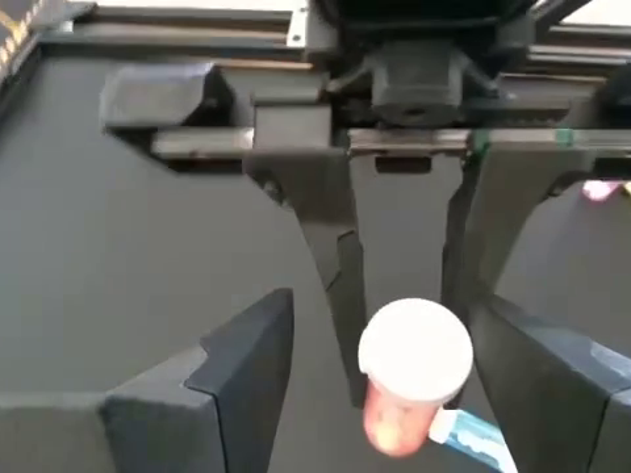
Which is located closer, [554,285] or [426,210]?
[554,285]

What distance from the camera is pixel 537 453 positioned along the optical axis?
72mm

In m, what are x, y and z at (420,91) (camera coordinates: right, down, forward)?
(0.028, -0.038, 0.111)

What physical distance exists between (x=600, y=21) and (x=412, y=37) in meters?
0.502

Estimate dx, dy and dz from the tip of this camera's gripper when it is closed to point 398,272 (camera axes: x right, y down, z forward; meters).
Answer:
(0.050, 0.008, 0.225)

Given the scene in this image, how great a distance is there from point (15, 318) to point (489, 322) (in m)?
0.360

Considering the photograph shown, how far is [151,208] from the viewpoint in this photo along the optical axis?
38.0 cm

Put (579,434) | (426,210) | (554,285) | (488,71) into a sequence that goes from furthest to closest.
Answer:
(426,210), (554,285), (488,71), (579,434)

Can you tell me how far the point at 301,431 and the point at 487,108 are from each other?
0.233m

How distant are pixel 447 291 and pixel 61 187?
384mm

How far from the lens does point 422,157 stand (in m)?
0.139

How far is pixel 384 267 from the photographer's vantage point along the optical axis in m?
0.337

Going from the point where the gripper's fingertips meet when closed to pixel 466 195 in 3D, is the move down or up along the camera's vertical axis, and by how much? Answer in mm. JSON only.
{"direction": "up", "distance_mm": 33}

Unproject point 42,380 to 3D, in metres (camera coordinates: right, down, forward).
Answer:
(-0.190, 0.101, 0.305)

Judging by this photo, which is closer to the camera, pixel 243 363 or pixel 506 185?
pixel 243 363

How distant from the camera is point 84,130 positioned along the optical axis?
43.2 centimetres

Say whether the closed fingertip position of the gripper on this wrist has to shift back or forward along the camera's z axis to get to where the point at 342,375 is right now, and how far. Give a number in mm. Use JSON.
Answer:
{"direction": "forward", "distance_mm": 186}

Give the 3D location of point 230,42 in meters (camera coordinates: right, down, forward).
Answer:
(-0.092, -0.212, 0.471)

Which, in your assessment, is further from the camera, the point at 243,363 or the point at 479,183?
the point at 479,183

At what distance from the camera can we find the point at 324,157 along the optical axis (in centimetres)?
11.6

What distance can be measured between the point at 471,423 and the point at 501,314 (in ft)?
0.708

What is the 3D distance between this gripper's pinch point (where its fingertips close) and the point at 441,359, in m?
0.019

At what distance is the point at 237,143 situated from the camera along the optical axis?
5.42 inches

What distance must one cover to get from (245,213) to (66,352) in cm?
16.8

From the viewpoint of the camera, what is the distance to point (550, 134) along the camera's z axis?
0.111 m

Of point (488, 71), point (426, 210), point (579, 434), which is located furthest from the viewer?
point (426, 210)

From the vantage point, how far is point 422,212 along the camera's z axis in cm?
36.2
